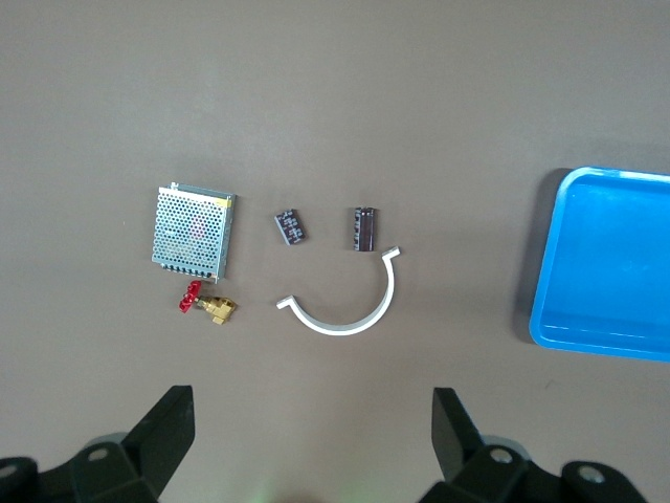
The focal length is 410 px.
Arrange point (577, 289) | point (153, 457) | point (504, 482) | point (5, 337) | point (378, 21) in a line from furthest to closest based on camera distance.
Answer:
point (5, 337)
point (577, 289)
point (378, 21)
point (153, 457)
point (504, 482)

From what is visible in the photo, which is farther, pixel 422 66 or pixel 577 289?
pixel 577 289

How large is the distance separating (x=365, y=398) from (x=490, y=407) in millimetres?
201

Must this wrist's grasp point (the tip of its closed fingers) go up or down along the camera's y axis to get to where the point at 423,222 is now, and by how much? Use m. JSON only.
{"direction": "up", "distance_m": 0.111}

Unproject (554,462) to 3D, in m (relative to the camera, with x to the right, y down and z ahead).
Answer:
(0.357, 0.341, 0.664)

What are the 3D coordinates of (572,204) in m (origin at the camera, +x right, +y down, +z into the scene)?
(0.338, -0.074, 0.582)

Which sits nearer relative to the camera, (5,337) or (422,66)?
(422,66)

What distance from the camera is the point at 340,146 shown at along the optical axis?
1.909ft

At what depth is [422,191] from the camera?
23.20 inches

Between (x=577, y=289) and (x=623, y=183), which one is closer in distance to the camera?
(x=623, y=183)

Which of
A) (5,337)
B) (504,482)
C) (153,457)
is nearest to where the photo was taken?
(504,482)

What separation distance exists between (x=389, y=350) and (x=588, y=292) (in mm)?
312

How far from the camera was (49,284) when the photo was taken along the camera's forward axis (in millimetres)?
639

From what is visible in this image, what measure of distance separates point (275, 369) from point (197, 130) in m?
0.384

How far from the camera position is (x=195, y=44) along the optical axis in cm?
56.4

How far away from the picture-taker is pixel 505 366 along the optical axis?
636 millimetres

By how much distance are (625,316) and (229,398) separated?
63.4 cm

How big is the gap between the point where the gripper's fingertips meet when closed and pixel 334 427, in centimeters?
54.9

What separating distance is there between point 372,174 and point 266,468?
0.520 m

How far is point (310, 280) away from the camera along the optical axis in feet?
2.039

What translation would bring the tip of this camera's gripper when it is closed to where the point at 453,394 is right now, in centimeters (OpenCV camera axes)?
(5.1, -1.3, -2.2)

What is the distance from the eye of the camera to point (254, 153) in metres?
0.589

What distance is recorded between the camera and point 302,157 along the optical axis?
1.927 feet

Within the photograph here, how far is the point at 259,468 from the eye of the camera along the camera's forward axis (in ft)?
2.256

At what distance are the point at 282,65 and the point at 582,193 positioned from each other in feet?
1.524

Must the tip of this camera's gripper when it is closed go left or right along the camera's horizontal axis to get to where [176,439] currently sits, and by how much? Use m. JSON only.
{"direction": "left", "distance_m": 0.044}

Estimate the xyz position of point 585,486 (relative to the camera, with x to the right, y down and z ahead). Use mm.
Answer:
(56, 52, 91)
